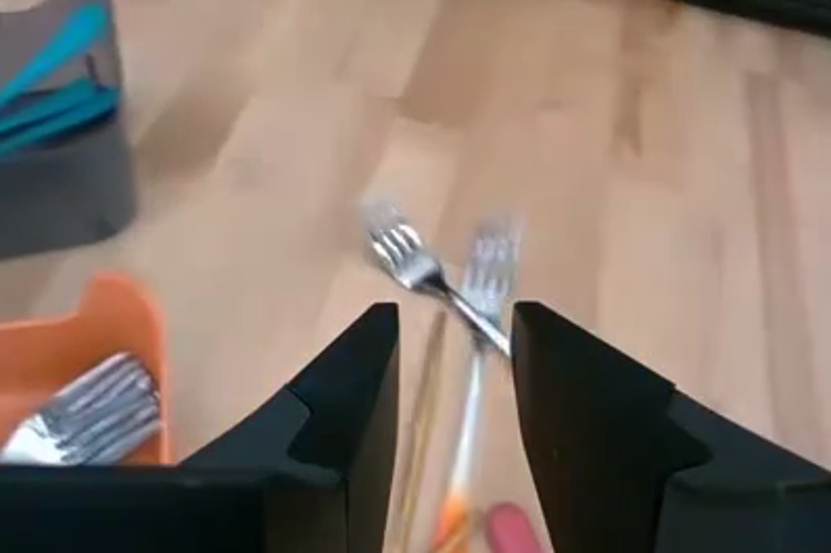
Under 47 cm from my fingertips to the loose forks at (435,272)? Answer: Yes
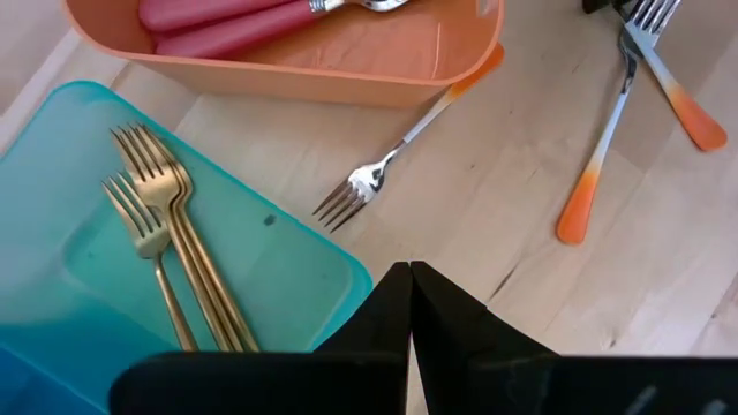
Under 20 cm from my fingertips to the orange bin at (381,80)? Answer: Yes
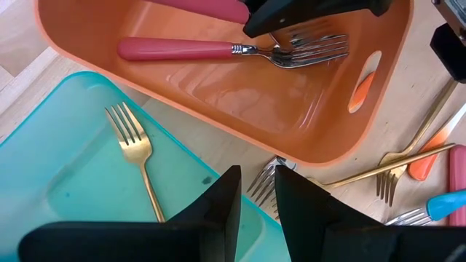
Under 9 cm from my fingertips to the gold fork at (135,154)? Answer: No
